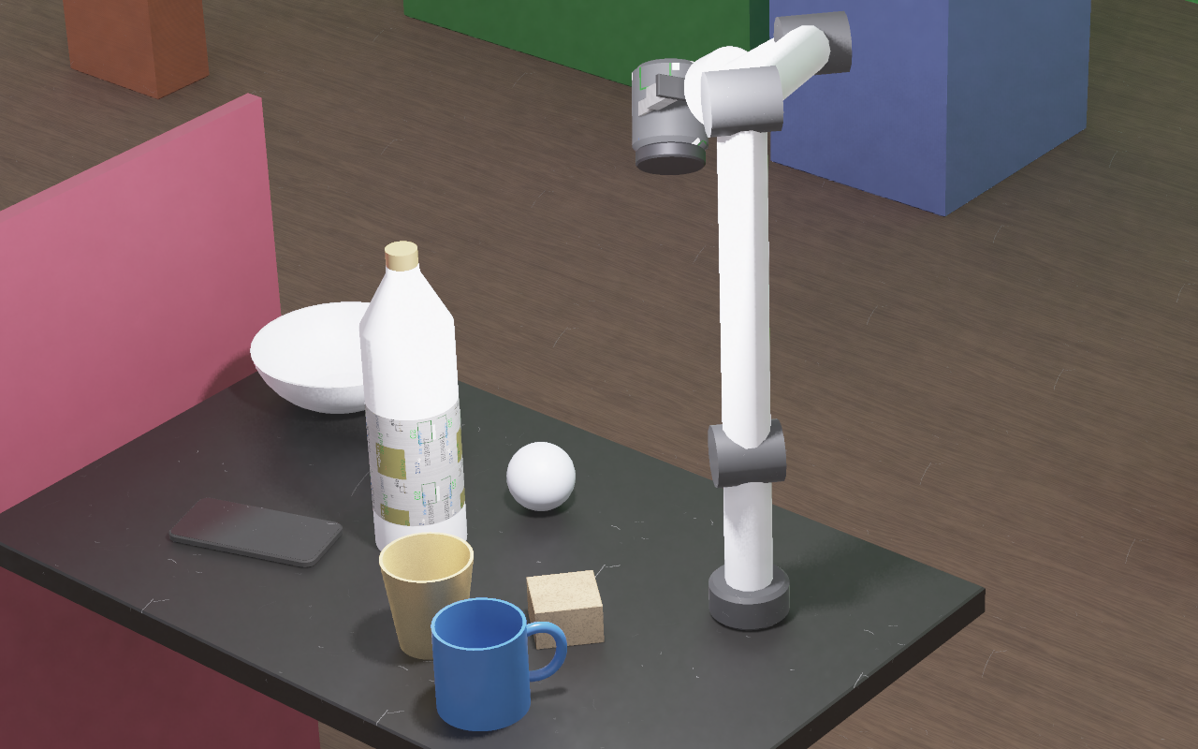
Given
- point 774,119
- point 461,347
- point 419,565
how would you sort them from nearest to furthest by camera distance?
1. point 774,119
2. point 419,565
3. point 461,347

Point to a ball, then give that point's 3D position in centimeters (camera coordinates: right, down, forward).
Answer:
(541, 477), at (-5.5, 9.8, 328.4)

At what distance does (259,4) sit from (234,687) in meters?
2.41

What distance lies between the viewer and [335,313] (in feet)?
11.79

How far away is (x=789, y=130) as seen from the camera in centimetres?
535.5

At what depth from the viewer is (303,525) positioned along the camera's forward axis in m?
3.30

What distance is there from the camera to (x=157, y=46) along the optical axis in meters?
5.66

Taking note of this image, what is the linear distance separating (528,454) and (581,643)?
0.816 feet

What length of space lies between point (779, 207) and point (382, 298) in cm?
218.5

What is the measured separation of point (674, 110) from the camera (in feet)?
10.83

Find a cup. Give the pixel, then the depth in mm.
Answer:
(424, 584), 3053 mm

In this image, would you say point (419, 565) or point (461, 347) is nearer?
point (419, 565)

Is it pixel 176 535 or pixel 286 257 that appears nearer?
pixel 176 535

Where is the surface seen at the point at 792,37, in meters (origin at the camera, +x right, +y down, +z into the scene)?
(0.172, -0.299, 3.050)

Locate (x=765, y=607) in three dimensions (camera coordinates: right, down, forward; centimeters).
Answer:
(15.1, 21.1, 311.7)

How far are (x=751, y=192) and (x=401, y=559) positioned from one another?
0.49m

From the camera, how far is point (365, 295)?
5.07 meters

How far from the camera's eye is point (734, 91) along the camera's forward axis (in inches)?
113.35

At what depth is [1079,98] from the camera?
542.8 centimetres
